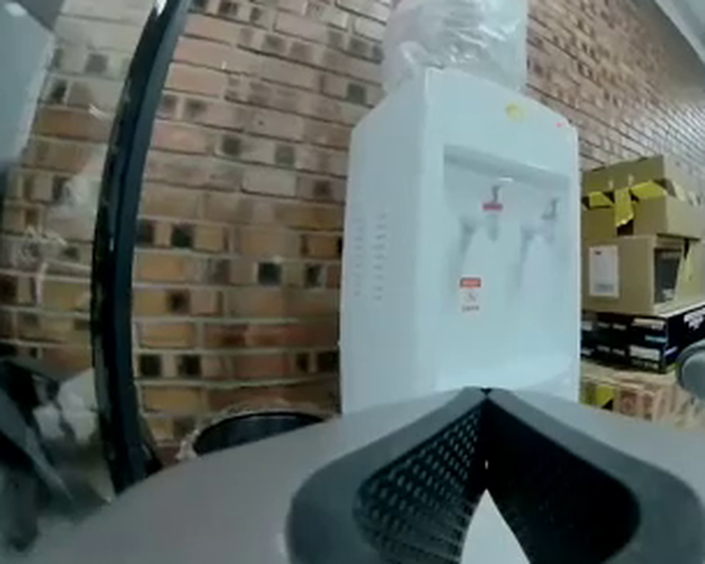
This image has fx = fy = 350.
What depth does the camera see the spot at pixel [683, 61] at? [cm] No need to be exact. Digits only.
150
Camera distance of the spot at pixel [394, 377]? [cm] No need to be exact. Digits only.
43
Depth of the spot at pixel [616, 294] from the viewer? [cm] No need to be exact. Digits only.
80
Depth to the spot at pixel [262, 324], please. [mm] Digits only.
737
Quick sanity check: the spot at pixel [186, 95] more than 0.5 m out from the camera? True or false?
True
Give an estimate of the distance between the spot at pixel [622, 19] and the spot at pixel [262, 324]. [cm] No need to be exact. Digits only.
225
